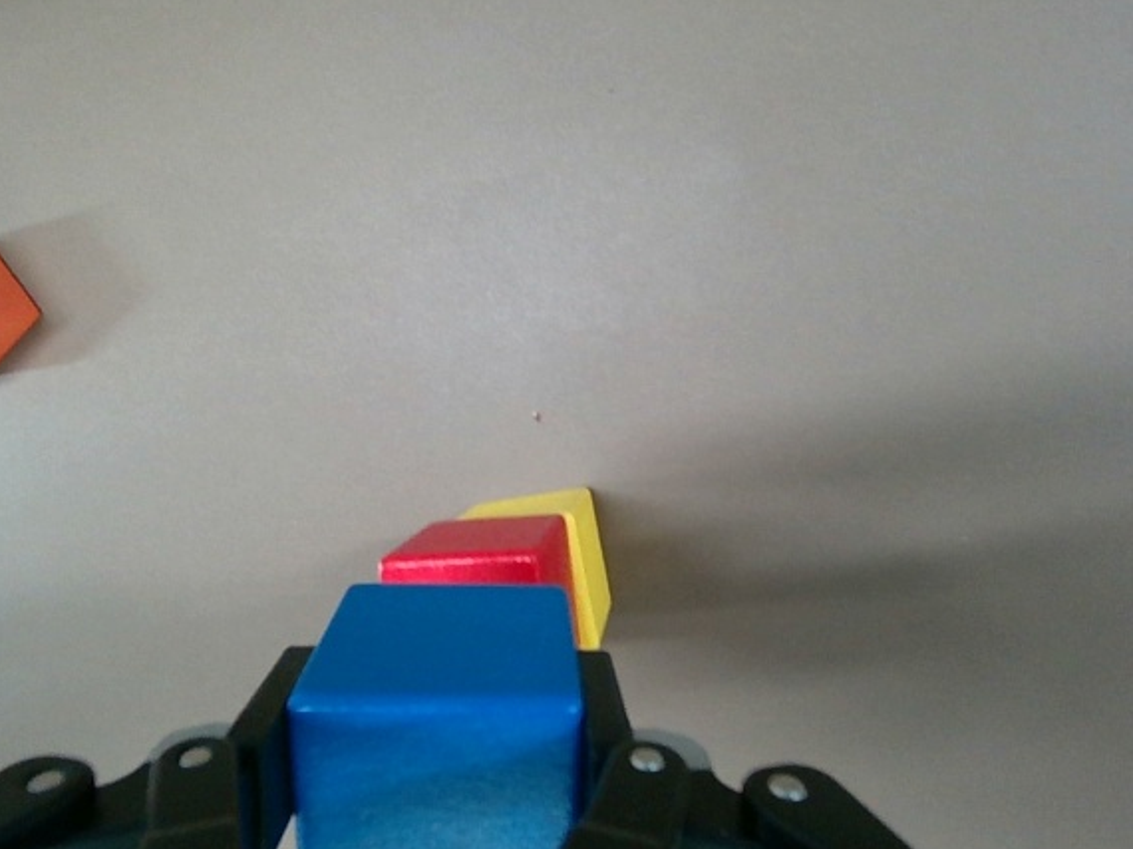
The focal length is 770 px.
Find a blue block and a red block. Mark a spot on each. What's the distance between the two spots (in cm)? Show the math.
Blue block: pixel (438, 708), depth ≈ 13.2 cm
Red block: pixel (521, 549), depth ≈ 19.8 cm
Gap in the image plane ≈ 2.2 cm
Depth gap = 19.8 - 13.2 = 6.6 cm
Straight-line distance = √(gap in the image plane² + depth gap²) = √(2.2² + 6.6²) = 7.0 cm
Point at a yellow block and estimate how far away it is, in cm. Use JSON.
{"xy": [591, 569], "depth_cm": 27.6}
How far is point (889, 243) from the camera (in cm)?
27.4
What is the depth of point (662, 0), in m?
0.283
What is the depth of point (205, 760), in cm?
11.4
